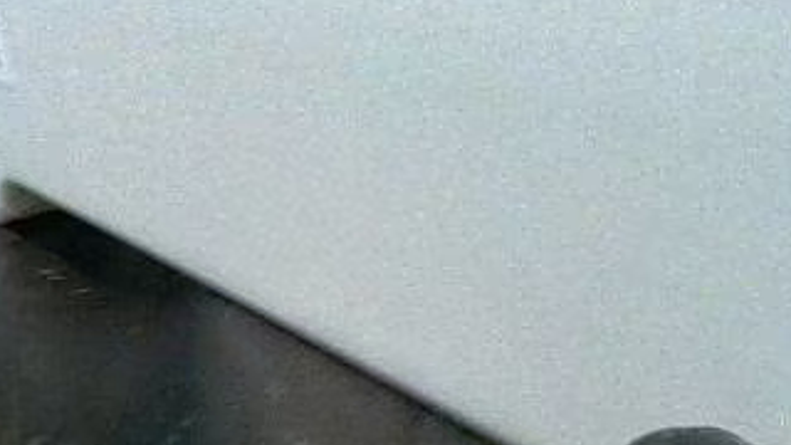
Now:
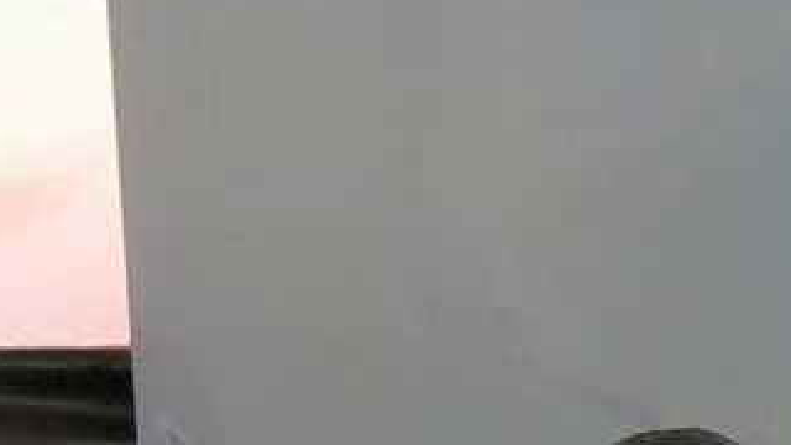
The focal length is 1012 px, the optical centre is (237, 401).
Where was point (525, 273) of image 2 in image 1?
out of view
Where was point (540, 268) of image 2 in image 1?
out of view
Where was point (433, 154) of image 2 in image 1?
out of view
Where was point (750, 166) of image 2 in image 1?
out of view
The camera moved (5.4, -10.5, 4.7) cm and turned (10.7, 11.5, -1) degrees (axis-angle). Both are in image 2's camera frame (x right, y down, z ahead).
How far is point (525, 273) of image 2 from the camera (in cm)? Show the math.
In image 1: out of view, so can't triangulate
Depth: about 15.1 cm
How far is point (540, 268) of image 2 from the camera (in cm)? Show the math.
In image 1: out of view, so can't triangulate
Depth: about 14.8 cm
